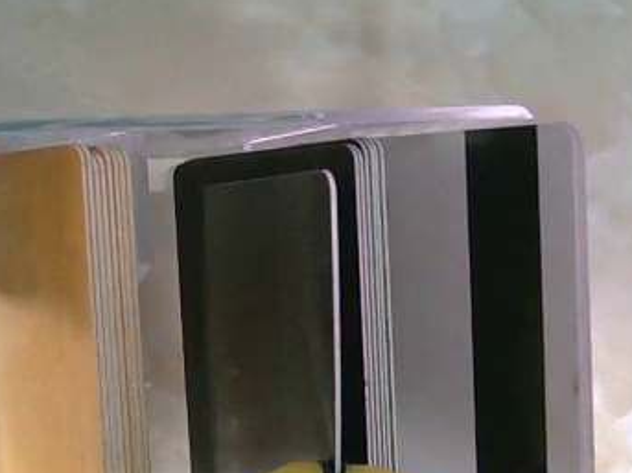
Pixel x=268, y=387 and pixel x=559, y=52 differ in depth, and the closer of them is pixel x=268, y=387.
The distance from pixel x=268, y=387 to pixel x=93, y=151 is 4.4 centimeters.
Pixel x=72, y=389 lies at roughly 11.2 centimeters from the camera.
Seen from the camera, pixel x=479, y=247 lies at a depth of 11.1 centimeters.
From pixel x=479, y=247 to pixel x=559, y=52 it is 11.6 centimeters.
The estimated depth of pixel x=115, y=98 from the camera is 16.3 centimeters.
